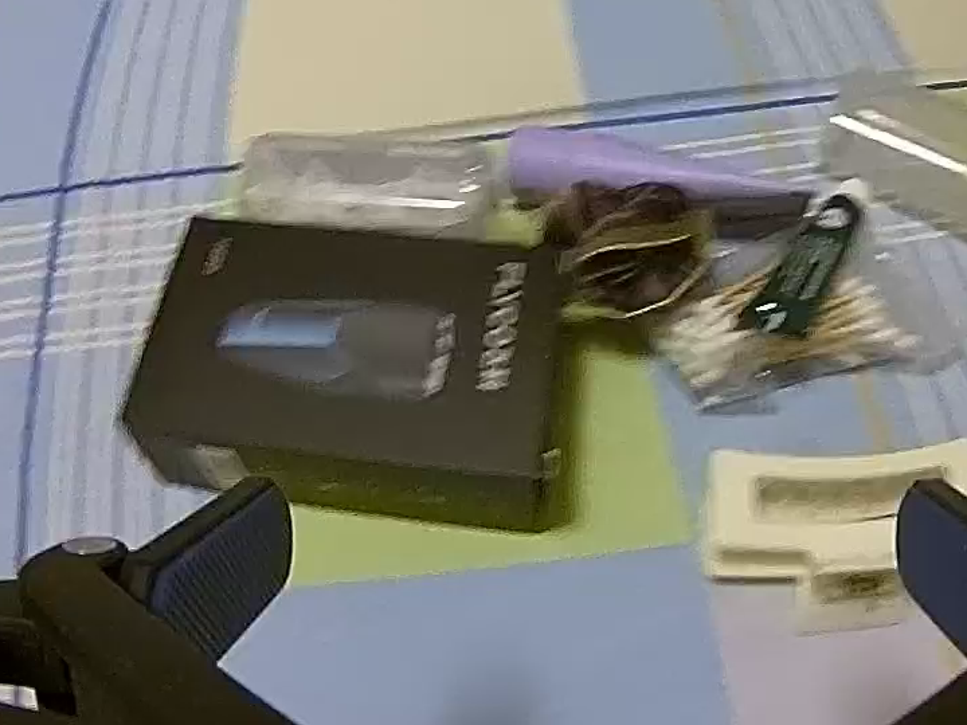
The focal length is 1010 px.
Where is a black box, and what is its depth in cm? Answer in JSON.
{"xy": [380, 371], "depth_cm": 28.4}
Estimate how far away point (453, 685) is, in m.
0.273
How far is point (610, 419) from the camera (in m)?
0.327
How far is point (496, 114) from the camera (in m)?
0.402
